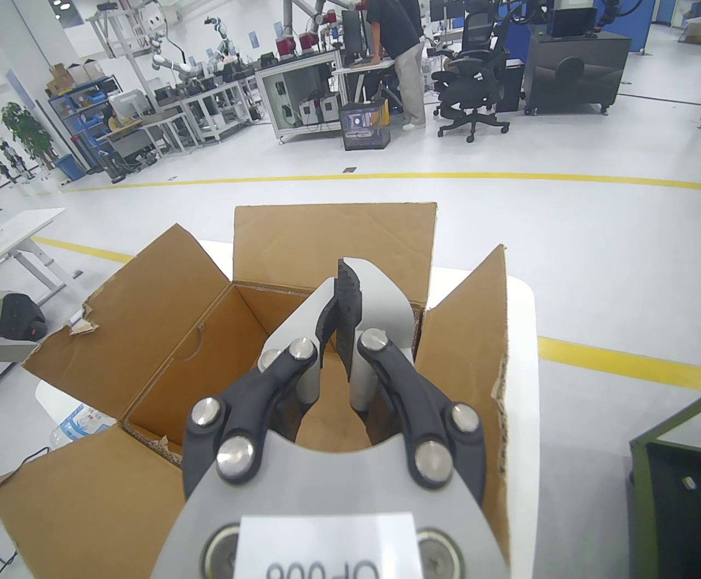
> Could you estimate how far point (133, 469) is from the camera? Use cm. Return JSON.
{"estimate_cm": 23}
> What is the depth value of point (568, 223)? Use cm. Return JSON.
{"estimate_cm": 138}
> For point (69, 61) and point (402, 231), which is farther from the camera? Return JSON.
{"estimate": "point (69, 61)"}
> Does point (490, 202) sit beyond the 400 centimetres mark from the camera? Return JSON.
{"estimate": false}
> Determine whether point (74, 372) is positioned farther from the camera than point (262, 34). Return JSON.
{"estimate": false}
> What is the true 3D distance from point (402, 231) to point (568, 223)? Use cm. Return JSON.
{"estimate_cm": 165}
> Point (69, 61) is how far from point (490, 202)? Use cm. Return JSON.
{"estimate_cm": 731}
